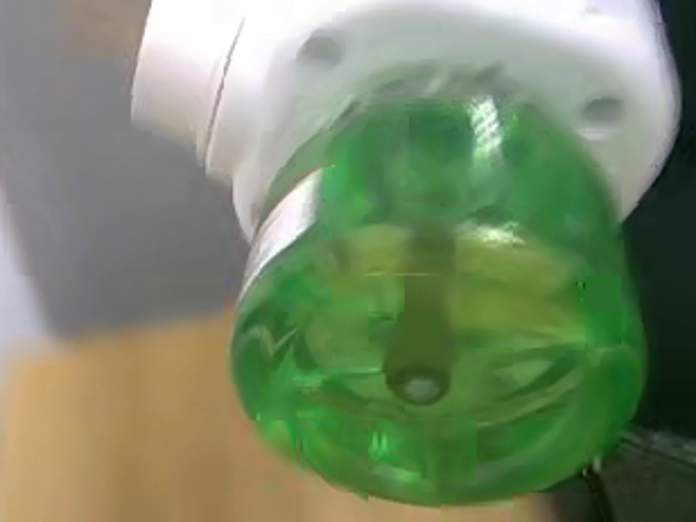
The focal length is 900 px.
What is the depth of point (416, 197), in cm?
8.8
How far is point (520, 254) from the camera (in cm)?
8.4
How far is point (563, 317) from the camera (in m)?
0.088
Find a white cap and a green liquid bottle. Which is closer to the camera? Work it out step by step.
White cap: pixel (195, 16), depth ≈ 11.1 cm
Green liquid bottle: pixel (441, 344), depth ≈ 9.0 cm
Depths: 9.0 < 11.1
Closer: green liquid bottle
